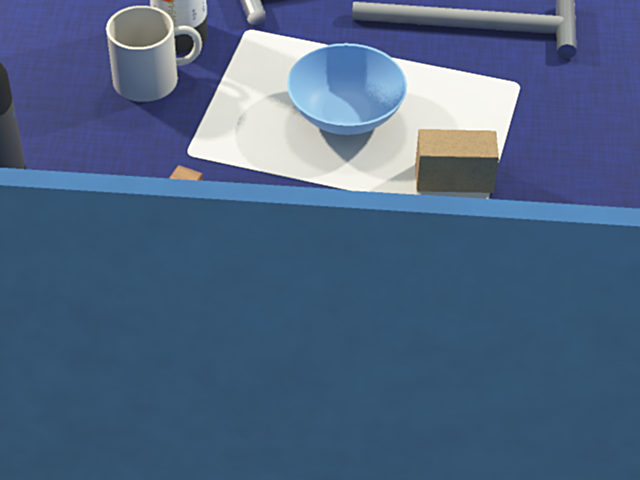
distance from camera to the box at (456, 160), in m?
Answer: 1.81
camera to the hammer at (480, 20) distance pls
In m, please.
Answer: 2.04
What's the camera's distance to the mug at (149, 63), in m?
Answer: 1.91
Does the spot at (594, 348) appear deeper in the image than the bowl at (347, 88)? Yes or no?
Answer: no
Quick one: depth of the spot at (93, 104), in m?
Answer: 1.95
